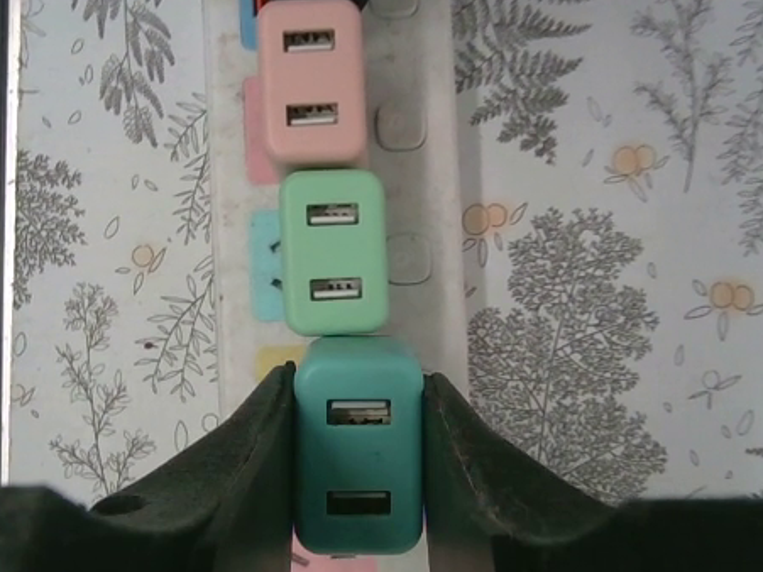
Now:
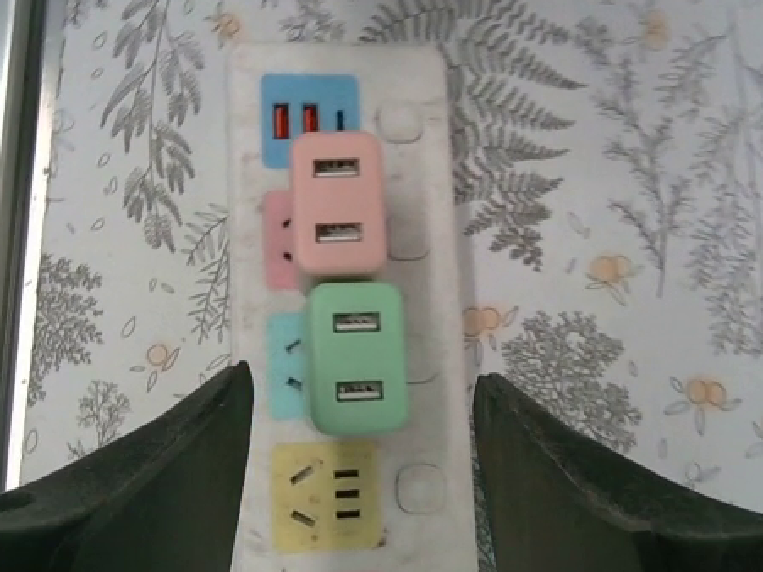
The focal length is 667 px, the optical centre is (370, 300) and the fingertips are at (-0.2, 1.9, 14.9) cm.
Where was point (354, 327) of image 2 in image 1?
[331, 219]
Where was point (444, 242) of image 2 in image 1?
[442, 131]
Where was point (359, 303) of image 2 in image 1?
[336, 194]
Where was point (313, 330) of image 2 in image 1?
[286, 223]
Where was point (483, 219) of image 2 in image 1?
[491, 106]
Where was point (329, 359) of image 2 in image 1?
[303, 254]
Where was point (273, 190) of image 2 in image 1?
[253, 75]
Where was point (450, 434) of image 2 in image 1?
[445, 339]
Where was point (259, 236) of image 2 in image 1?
[240, 126]
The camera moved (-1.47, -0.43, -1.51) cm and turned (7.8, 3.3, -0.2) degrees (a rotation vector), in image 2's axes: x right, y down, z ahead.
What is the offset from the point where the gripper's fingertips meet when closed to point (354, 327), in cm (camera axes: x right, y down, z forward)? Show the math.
In image 1: (331, 219)
Lens distortion: small
With the camera's turn undone = (331, 219) rotated by (-7.8, -3.3, 0.2) degrees = (293, 310)
Parallax in x = 293 - 354 = -61 px
Pixels from centre = 293 - 370 = -77 px
Depth = (focal length * move right - pixels from centre * move ahead) / parallax = (667 * (-1.47) - (-77) * (-1.51)) / (-61) = (-980.49 - 116.27) / (-61) = -1096.76 / (-61) = 18.0 cm
Right of the camera = (x - centre x) * depth / focal length = (354 - 370) * 18.0 / 667 = -0.4 cm
Down from the camera = (y - centre y) * depth / focal length = (327 - 300) * 18.0 / 667 = 0.7 cm
From the fingertips = (right, down, depth) - fingertips = (-0.4, 0.7, 18.0) - (-0.2, 1.9, 14.9) = (-0.2, -1.2, 3.1) cm
Between the fingers? no
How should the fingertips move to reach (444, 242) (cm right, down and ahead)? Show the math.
In image 1: (442, 131)
Lens distortion: small
With the camera's turn undone = (442, 131) rotated by (-7.8, -3.3, 0.2) degrees = (402, 226)
Parallax in x = 402 - 444 = -42 px
Pixels from centre = 402 - 370 = 32 px
Depth = (focal length * move right - pixels from centre * move ahead) / parallax = (667 * (-1.47) - 32 * (-1.51)) / (-42) = (-980.49 - (-48.32)) / (-42) = -932.17 / (-42) = 22.2 cm
Right of the camera = (x - centre x) * depth / focal length = (444 - 370) * 22.2 / 667 = 2.5 cm
Down from the camera = (y - centre y) * depth / focal length = (242 - 300) * 22.2 / 667 = -1.9 cm
From the fingertips = (right, down, depth) - fingertips = (2.5, -1.9, 22.2) - (-0.2, 1.9, 14.9) = (2.7, -3.8, 7.3) cm
Between the fingers? no
